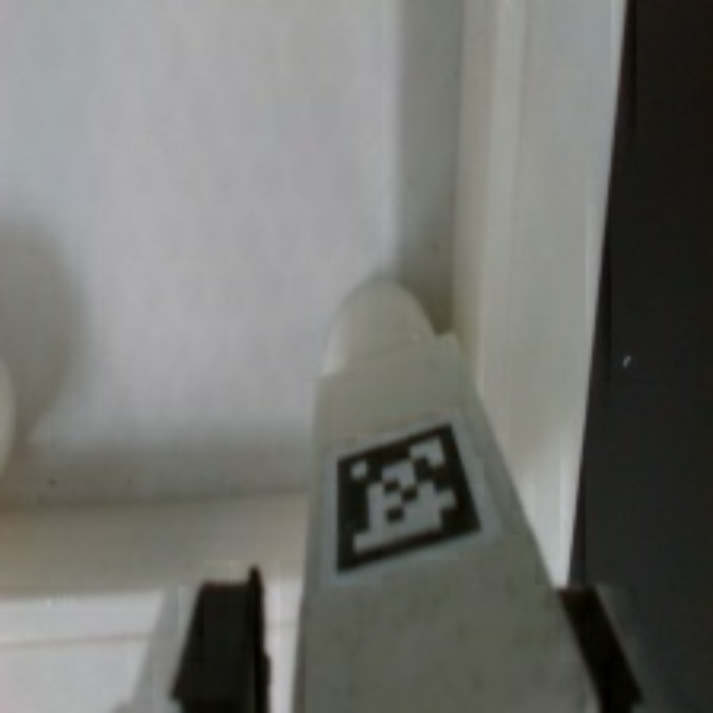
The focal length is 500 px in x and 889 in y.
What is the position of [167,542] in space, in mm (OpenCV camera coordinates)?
(-52, 29, 134)

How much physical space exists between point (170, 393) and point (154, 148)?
38mm

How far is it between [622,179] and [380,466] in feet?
0.312

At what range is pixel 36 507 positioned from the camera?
0.143m

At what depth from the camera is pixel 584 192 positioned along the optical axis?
110mm

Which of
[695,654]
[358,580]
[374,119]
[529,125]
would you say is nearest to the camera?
[358,580]

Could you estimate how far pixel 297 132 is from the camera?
0.129 m

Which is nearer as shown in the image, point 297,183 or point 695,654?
point 297,183

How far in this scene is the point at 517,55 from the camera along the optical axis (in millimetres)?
104

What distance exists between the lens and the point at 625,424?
0.155 meters

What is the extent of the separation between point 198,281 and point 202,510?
0.122 feet

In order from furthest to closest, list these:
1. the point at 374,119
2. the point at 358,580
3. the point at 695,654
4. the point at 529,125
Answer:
the point at 695,654 > the point at 374,119 > the point at 529,125 > the point at 358,580

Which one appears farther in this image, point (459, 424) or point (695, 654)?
point (695, 654)

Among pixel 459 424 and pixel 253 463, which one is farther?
pixel 253 463

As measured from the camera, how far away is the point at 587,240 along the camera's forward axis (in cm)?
11.2

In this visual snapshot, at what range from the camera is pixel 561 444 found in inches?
4.80

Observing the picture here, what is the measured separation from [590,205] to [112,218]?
4.55 inches

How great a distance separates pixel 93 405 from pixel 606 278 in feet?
0.476

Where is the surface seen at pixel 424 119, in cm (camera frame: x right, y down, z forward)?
(1.7, -3.4, 13.1)

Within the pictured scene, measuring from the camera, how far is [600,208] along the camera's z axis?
0.111 meters

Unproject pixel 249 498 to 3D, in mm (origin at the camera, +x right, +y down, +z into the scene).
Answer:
(-33, 24, 147)

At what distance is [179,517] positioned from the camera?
0.462ft

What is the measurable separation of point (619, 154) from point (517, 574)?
4.07 inches
